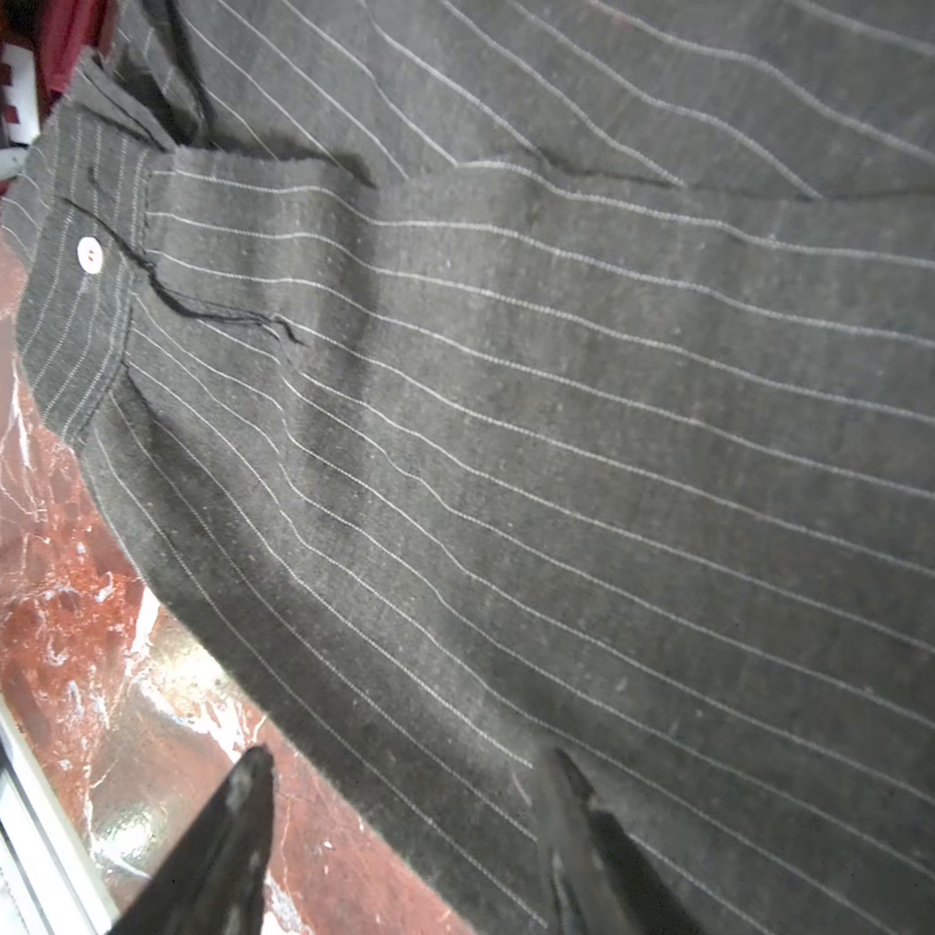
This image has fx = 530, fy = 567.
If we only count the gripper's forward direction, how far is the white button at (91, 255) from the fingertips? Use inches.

~5.6 in

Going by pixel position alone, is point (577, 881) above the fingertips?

no

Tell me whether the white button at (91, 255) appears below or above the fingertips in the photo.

above

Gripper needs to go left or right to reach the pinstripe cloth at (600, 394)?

right

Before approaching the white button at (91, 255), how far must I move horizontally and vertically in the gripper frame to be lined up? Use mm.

left by 107 mm, then up by 67 mm

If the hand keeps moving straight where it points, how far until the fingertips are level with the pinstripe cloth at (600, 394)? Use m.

~0.045 m

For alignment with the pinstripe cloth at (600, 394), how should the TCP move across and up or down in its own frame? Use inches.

right by 1.8 in, then up by 2.0 in

